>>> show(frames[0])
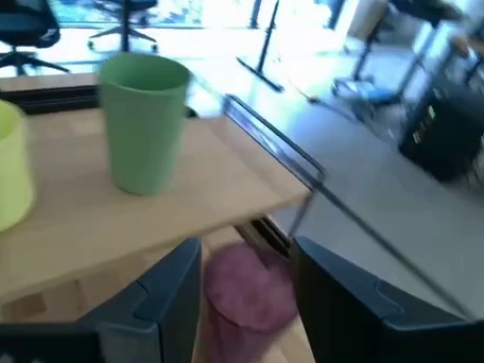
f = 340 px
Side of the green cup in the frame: left.
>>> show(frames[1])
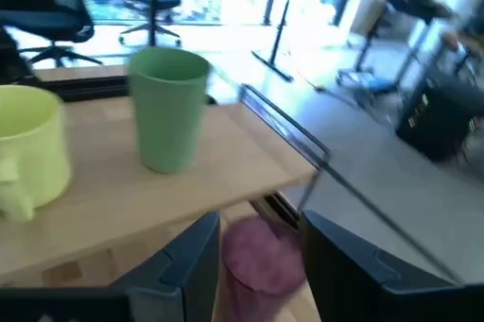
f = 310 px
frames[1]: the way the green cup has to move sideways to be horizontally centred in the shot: right.
